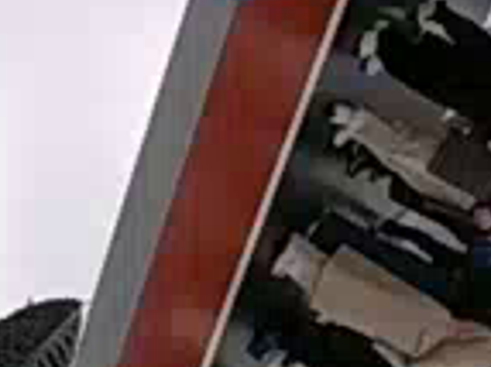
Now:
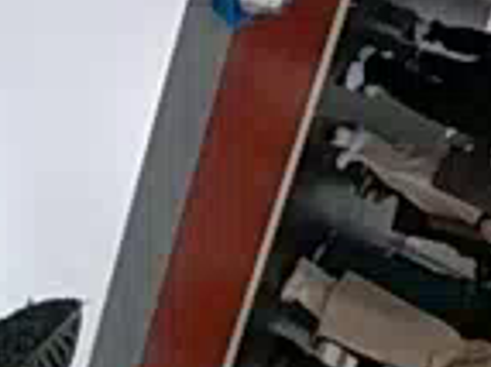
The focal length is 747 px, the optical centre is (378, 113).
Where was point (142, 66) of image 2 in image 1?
[147, 41]
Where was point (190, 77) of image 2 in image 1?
[191, 48]
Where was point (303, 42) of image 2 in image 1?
[307, 18]
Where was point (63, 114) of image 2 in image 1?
[63, 88]
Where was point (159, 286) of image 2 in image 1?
[152, 256]
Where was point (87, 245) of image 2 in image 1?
[83, 222]
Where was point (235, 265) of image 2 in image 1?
[228, 238]
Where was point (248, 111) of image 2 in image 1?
[249, 85]
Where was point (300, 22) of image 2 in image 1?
out of view
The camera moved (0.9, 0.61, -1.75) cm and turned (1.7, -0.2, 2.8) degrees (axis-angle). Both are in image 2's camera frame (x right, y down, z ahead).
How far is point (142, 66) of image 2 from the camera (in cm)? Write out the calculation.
Same point in image 1: (147, 41)
Lens distortion: small
Corrected for the turn = (147, 41) rotated by (-1.7, 0.2, -2.8) degrees = (148, 75)
Shift in y = 75 - 66 = 9 px, too small to triangulate
Estimated depth ≈ 52.1 cm
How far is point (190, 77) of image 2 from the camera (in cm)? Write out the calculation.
Same point in image 1: (191, 48)
Lens distortion: small
Corrected for the turn = (191, 48) rotated by (-1.7, 0.2, -2.8) degrees = (192, 79)
Shift in x = 192 - 190 = 2 px, too small to triangulate
Estimated depth ≈ 226.9 cm
